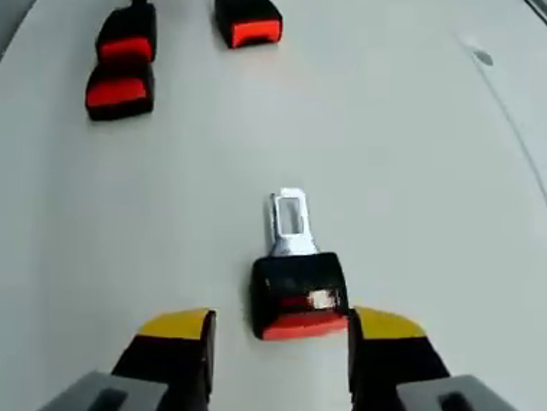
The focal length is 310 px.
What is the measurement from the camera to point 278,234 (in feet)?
0.611

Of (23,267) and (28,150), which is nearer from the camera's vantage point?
(23,267)

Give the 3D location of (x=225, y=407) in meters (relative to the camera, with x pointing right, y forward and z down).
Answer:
(-0.027, 0.148, 0.119)

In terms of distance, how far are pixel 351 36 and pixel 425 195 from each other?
18.0 cm

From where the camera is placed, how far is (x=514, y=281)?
0.202 m

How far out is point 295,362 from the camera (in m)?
0.164

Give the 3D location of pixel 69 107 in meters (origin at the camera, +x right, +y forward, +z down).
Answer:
(-0.168, 0.201, -0.077)

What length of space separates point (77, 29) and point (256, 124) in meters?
0.235

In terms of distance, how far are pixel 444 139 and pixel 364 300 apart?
0.164 meters

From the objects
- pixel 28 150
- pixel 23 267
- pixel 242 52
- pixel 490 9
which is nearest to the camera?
pixel 23 267

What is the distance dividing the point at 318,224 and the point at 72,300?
0.549 ft

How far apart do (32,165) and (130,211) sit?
99 millimetres

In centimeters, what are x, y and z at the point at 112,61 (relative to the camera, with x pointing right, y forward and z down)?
(-12.6, 19.5, -11.0)

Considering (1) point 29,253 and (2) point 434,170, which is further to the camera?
(2) point 434,170

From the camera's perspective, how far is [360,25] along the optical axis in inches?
11.23

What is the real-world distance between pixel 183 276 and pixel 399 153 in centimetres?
18.3

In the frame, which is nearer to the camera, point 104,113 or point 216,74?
point 104,113

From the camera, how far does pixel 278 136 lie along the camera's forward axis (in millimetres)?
216

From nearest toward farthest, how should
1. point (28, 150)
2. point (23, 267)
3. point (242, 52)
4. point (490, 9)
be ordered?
point (23, 267) → point (28, 150) → point (242, 52) → point (490, 9)

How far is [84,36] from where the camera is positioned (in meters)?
0.231

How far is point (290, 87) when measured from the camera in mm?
235

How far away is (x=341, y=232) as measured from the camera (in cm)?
19.7

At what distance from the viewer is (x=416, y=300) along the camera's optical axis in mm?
186
